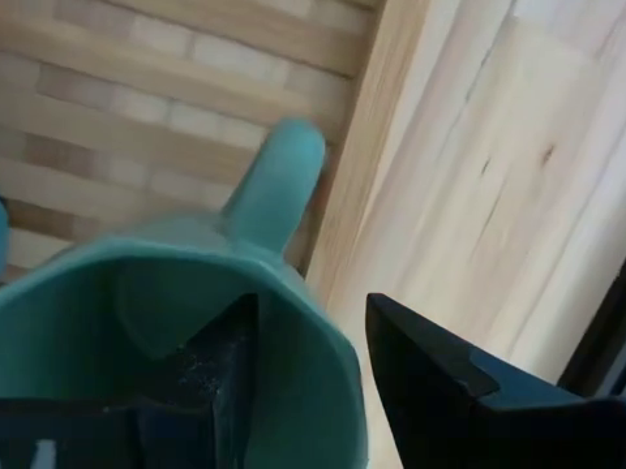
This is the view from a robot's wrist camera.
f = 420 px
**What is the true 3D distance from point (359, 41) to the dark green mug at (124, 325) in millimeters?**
141 millimeters

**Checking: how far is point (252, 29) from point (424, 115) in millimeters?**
79 millimeters

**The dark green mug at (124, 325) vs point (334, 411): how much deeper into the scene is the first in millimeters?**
46 millimeters

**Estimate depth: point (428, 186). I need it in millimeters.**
191 millimeters

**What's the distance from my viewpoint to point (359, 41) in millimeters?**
169 millimeters

